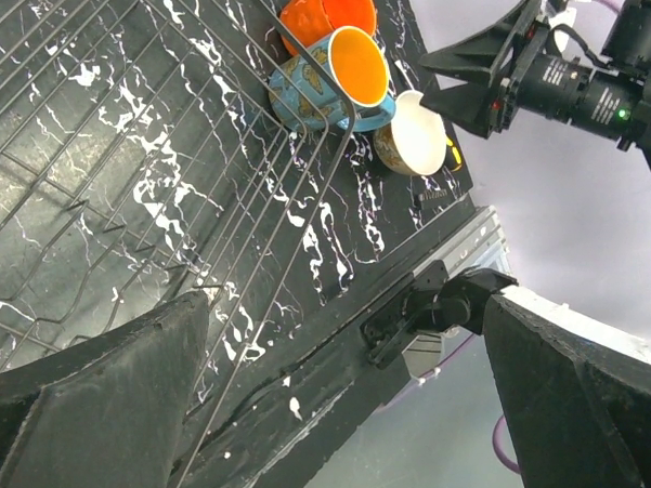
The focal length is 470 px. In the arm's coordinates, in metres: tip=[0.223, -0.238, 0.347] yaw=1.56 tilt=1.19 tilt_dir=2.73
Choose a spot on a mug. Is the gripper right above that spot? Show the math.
Mug: pixel (348, 55)
Spot straight below the gripper: (69, 306)
Error right in the image ≈ 0.221 m
Error up in the image ≈ 0.268 m
Image right, in the arm's axes = (cos(yaw), sin(yaw)) = (cos(1.56), sin(1.56)) = (0.011, 1.000)
Image up, in the arm's axes = (-sin(yaw), cos(yaw)) = (-1.000, 0.011)
Move = error right × image right + error up × image up = 0.221 × (0.011, 1.000) + 0.268 × (-1.000, 0.011) = (-0.266, 0.224) m
Goal = tip + move = (0.223, -0.238) + (-0.266, 0.224) = (-0.043, -0.014) m
Distance to move = √((-0.266)² + 0.224²) = 0.348 m
Lined up (within 0.02 m)? 0.348 ≥ 0.02, so no
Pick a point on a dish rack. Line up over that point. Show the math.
Dish rack: pixel (108, 172)
Spot straight below the gripper: (69, 306)
Error right in the image ≈ 0.023 m
Error up in the image ≈ 0.119 m
Image right, in the arm's axes = (cos(yaw), sin(yaw)) = (cos(1.56), sin(1.56)) = (0.011, 1.000)
Image up, in the arm's axes = (-sin(yaw), cos(yaw)) = (-1.000, 0.011)
Move = error right × image right + error up × image up = 0.023 × (0.011, 1.000) + 0.119 × (-1.000, 0.011) = (-0.119, 0.024) m
Goal = tip + move = (0.223, -0.238) + (-0.119, 0.024) = (0.104, -0.214) m
Distance to move = √((-0.119)² + 0.024²) = 0.121 m
Already lined up (within 0.02 m)? 0.121 ≥ 0.02, so no
